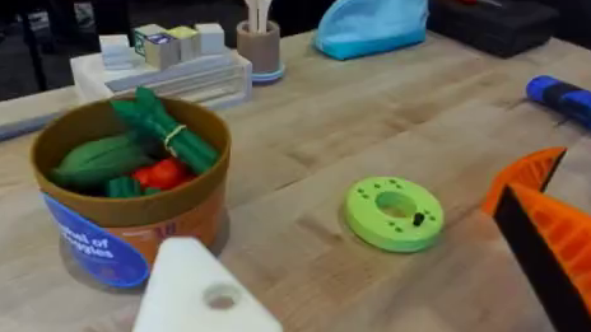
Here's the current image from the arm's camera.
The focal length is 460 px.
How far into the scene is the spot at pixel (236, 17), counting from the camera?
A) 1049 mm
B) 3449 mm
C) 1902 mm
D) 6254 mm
B) 3449 mm
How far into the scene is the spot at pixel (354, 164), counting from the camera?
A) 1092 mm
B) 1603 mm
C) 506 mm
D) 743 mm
C) 506 mm
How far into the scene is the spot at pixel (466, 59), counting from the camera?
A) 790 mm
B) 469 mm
A) 790 mm
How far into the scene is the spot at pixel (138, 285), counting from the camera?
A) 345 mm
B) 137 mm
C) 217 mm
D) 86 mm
A) 345 mm
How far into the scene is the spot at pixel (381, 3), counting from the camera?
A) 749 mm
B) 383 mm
A) 749 mm
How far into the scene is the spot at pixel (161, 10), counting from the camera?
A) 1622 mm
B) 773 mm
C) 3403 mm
C) 3403 mm
